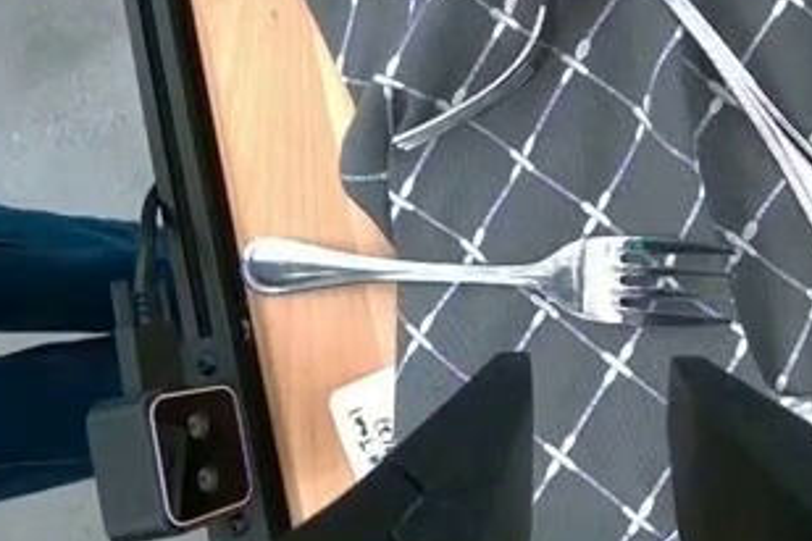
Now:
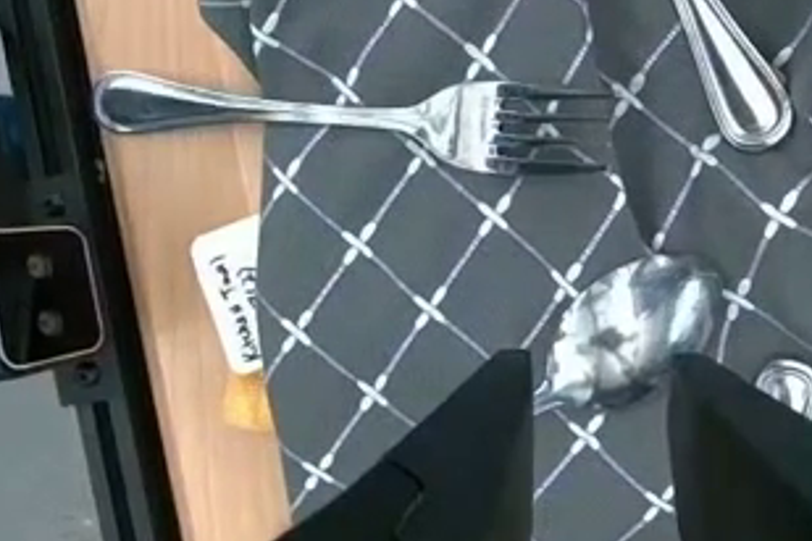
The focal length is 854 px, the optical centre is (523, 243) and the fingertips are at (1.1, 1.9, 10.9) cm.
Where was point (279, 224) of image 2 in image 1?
[413, 377]
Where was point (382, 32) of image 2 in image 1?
[505, 195]
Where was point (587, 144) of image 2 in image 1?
[710, 297]
